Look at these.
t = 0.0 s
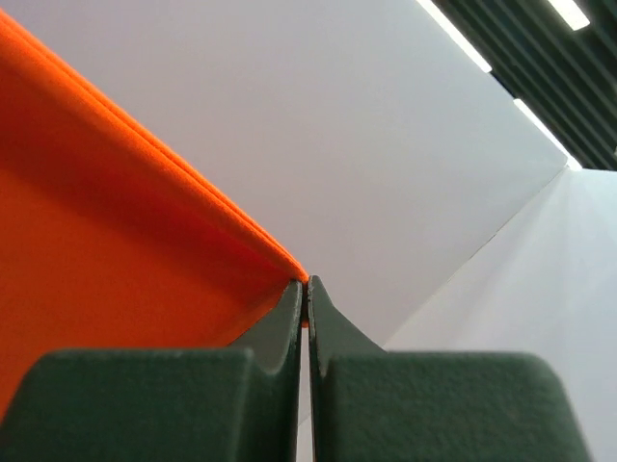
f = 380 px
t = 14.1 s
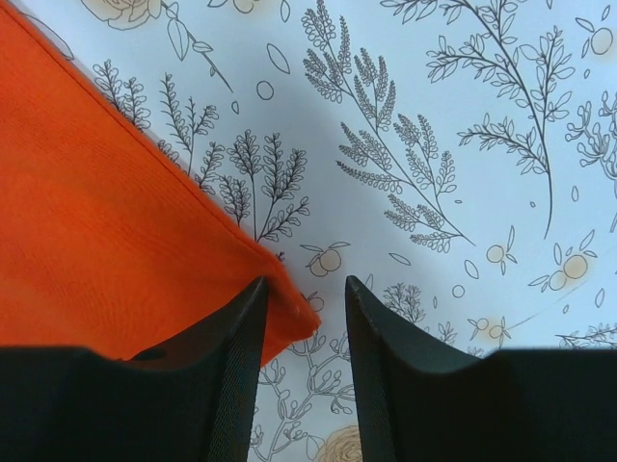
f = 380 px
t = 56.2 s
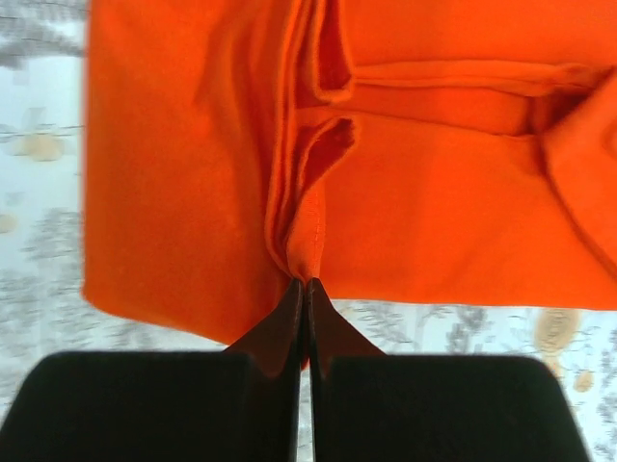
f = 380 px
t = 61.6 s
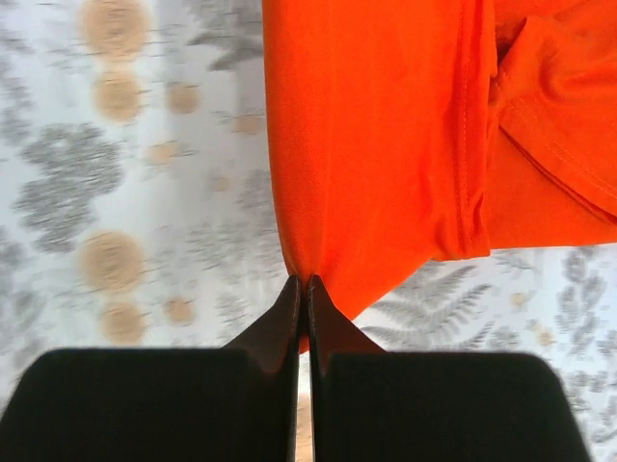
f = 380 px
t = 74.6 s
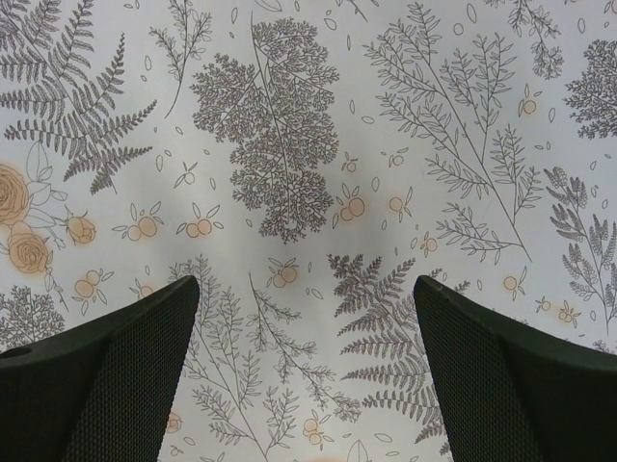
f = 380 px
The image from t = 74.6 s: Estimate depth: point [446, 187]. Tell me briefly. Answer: Depth: 23.0 centimetres.
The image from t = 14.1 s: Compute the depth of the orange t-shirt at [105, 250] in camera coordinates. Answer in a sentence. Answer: I'd say 14.0 centimetres.
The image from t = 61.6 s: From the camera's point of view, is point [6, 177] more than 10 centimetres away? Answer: Yes.
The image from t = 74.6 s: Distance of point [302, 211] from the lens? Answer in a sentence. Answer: It's 23.5 centimetres away.
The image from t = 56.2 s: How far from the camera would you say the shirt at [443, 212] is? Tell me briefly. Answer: Roughly 22.2 centimetres.
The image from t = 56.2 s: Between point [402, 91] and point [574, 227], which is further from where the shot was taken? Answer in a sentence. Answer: Point [574, 227] is farther.
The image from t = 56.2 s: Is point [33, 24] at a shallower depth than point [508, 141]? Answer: Yes.
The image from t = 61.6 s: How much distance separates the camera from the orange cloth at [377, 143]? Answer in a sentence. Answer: The orange cloth at [377, 143] sits about 24.2 centimetres away.
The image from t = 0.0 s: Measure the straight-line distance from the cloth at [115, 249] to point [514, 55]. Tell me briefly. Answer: Around 366.0 centimetres, point to point.
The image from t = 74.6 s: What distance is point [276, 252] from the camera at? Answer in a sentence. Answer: It's roughly 23.9 centimetres from the lens.
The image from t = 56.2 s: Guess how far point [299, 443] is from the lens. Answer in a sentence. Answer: I'd estimate 6.7 centimetres.
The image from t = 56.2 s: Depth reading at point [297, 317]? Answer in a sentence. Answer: It's about 10.1 centimetres away.
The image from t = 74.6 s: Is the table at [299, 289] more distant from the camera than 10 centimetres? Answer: Yes.
